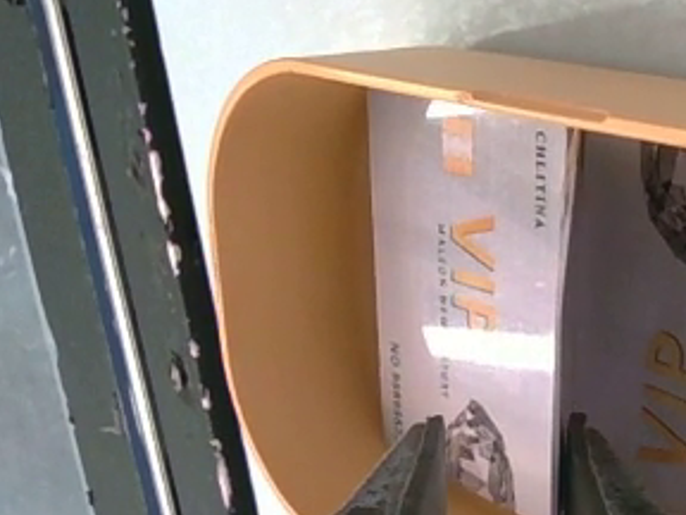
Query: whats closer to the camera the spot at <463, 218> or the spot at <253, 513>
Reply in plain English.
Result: The spot at <463, 218>, by the look of it.
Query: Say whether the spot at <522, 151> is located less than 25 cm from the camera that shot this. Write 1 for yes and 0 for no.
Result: 1
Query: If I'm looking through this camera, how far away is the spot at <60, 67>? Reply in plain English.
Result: 37.7 cm from the camera.
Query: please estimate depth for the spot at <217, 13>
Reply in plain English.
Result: Estimated at 29.1 cm.
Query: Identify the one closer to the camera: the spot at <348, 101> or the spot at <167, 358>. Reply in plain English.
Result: The spot at <348, 101> is the nearer one.
